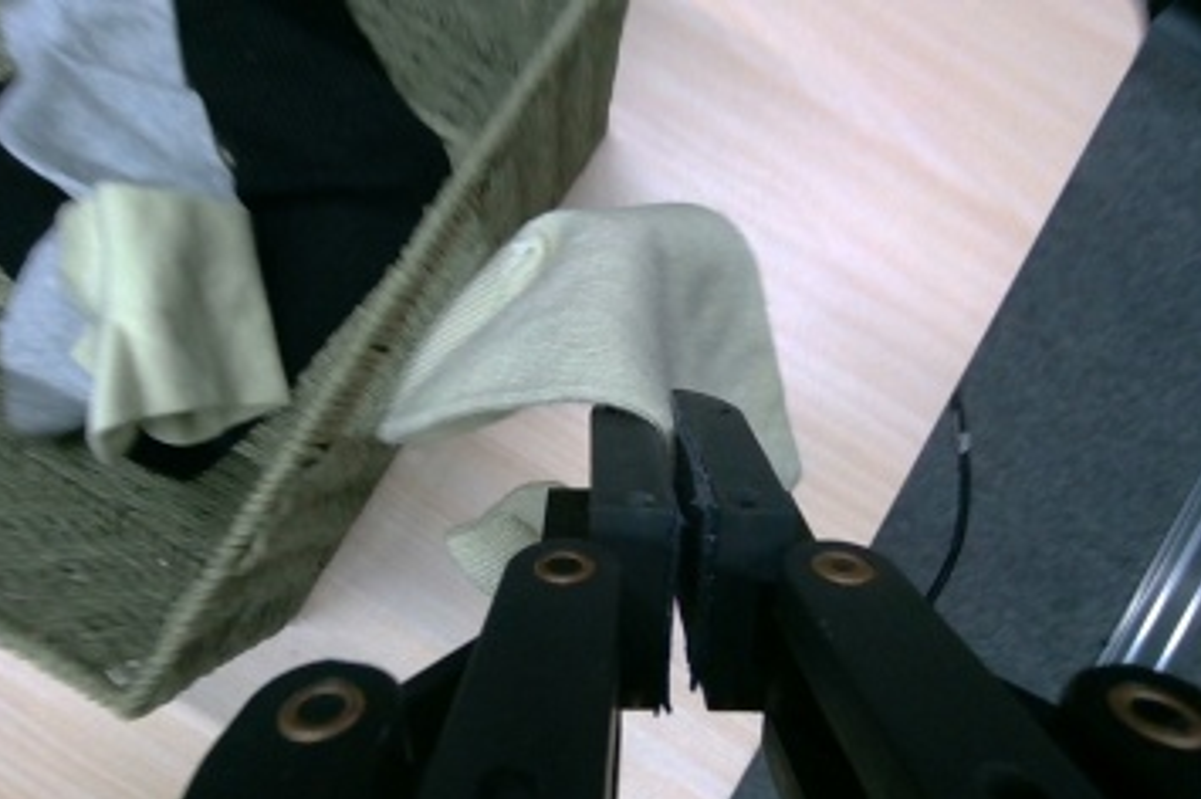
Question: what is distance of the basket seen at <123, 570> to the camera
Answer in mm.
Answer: 263 mm

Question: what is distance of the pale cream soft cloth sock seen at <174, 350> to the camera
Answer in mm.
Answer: 251 mm

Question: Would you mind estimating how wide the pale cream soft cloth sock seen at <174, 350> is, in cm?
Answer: 6.1 cm

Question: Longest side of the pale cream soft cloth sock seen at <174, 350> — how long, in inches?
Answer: 3.7 in

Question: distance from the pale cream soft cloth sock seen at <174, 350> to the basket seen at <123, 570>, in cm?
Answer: 8.3 cm

